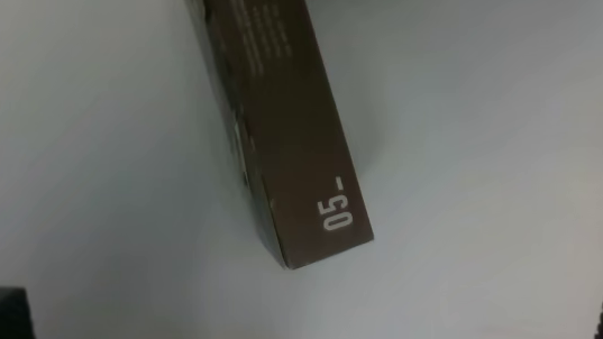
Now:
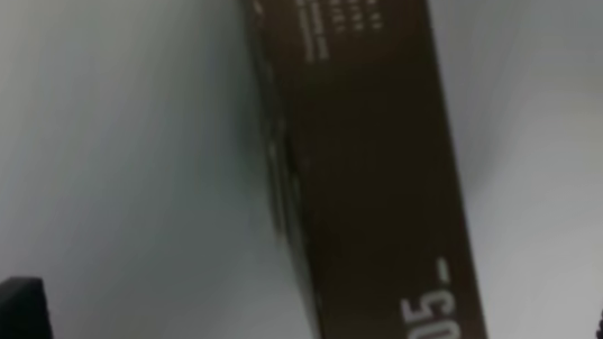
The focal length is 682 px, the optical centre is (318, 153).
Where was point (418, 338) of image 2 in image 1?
[329, 223]
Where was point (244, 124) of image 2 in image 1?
[214, 128]
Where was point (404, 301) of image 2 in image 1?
[319, 202]
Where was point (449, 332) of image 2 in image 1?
[347, 218]
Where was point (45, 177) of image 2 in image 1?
[85, 174]
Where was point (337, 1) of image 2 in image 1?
[265, 38]
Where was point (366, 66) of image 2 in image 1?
[284, 72]
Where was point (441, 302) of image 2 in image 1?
[340, 201]
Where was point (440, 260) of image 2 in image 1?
[337, 178]
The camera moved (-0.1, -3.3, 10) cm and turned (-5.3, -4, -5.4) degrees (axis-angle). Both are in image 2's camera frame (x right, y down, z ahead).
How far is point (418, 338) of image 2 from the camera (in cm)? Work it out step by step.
In image 1: (329, 223)
Lens distortion: small
Corrected for the turn = (329, 223) rotated by (5.3, 4, 5.4) degrees = (373, 163)
Disparity in y = 163 − 338 = -175 px
Pixels from centre = 163 − 153 = 10 px
Depth = (focal length × move down − pixels from centre × move ahead) / disparity = (682 × (-3.3) − 10 × 10) / (-175) = (-2250.6 − 100) / (-175) = -2350.6 / (-175) = 13.4 cm
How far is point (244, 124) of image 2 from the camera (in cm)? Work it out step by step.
In image 1: (214, 128)
Lens distortion: small
Corrected for the turn = (214, 128) rotated by (5.3, 4, 5.4) degrees = (267, 57)
Disparity in y = 57 − 124 = -67 px
Pixels from centre = 57 − 153 = -96 px
Depth = (focal length × move down − pixels from centre × move ahead) / disparity = (682 × (-3.3) − (-96) × 10) / (-67) = (-2250.6 − (-960)) / (-67) = -1290.6 / (-67) = 19.3 cm
